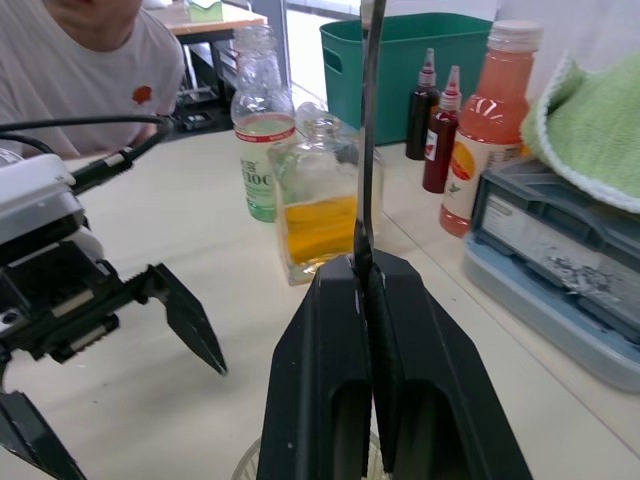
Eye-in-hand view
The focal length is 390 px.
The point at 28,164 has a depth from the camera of 6.5 inches.
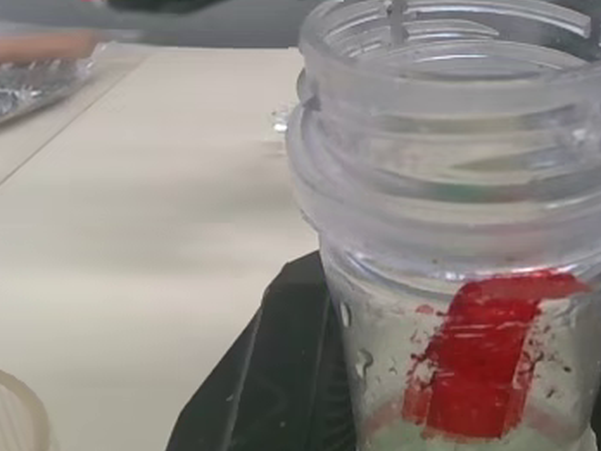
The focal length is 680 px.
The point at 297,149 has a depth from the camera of 2.6 inches.
